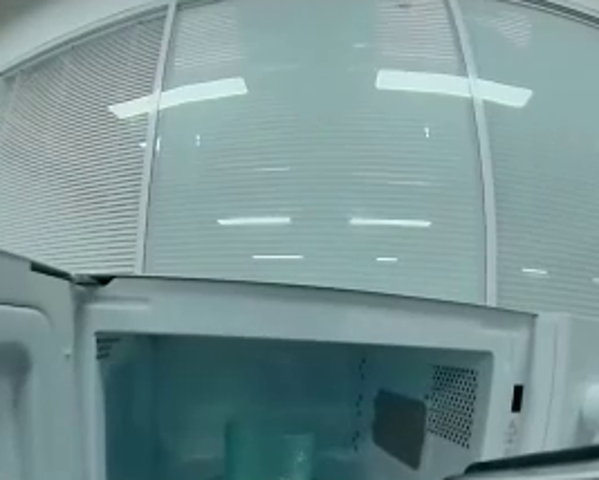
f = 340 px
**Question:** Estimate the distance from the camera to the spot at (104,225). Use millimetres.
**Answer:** Looking through the camera, the spot at (104,225) is about 1138 mm away.

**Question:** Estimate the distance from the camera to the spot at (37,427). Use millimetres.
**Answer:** Looking through the camera, the spot at (37,427) is about 108 mm away.

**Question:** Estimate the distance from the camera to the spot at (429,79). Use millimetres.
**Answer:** Looking through the camera, the spot at (429,79) is about 1165 mm away.

